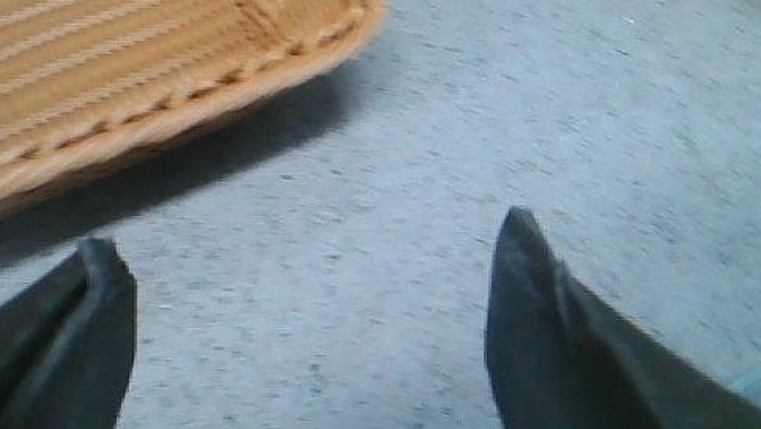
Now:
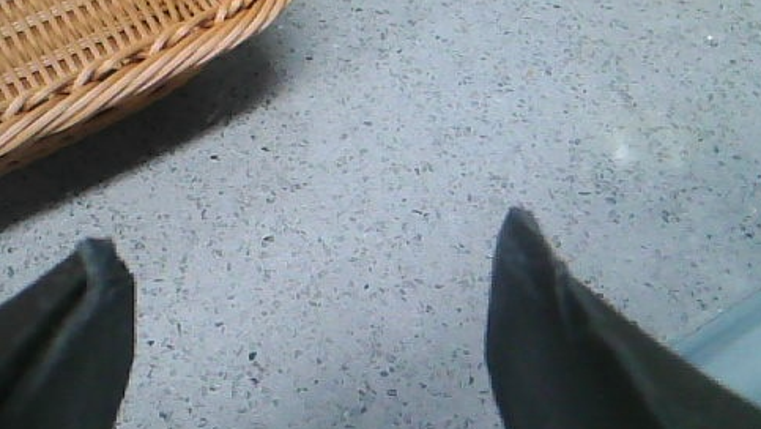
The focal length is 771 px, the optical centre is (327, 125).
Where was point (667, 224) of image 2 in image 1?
[724, 267]
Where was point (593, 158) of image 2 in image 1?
[653, 199]
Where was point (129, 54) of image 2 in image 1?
[226, 74]
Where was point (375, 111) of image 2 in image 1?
[442, 142]
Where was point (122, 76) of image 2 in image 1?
[218, 94]
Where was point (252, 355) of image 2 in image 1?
[315, 366]
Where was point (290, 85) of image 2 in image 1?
[362, 114]
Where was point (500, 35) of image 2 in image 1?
[566, 77]
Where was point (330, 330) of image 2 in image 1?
[390, 348]
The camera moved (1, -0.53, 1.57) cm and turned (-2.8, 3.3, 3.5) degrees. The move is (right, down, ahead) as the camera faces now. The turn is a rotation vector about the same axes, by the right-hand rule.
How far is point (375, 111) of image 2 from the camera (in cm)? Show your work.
Match in image 1: (442, 142)
Lens distortion: small
With the camera's turn undone = (442, 142) rotated by (2.8, -3.3, -3.5) degrees = (397, 99)
Shift in x = 397 - 375 = 22 px
Pixels from centre = 397 - 327 = 70 px
Depth = (focal length · move right - pixels from centre · move ahead) / shift = (771 · 1 - 70 · 1.57) / 22 = (771 - 109.9) / 22 = 661.1 / 22 = 30.1 cm
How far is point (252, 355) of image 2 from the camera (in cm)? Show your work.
Match in image 1: (315, 366)
Lens distortion: small
With the camera's turn undone = (315, 366) rotated by (2.8, -3.3, -3.5) degrees = (284, 327)
Shift in x = 284 - 252 = 32 px
Pixels from centre = 284 - 327 = -43 px
Depth = (focal length · move right - pixels from centre · move ahead) / shift = (771 · 1 - (-43) · 1.57) / 32 = (771 - (-67.51)) / 32 = 838.51 / 32 = 26.2 cm
